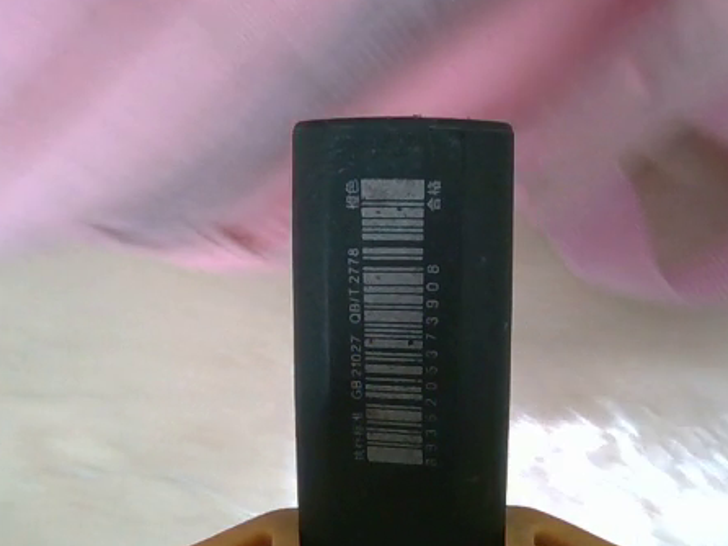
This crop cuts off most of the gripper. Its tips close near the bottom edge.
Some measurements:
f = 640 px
**How much farther forward along the gripper's pointing direction is the bag at [97, 82] than the fingertips (mm)? Just the number.**
153

**For a straight-on approach to the bag at [97, 82], what lateral and vertical repositioning does the gripper need first (mm)? Just the number. Positive means right and down.**
(-104, -45)

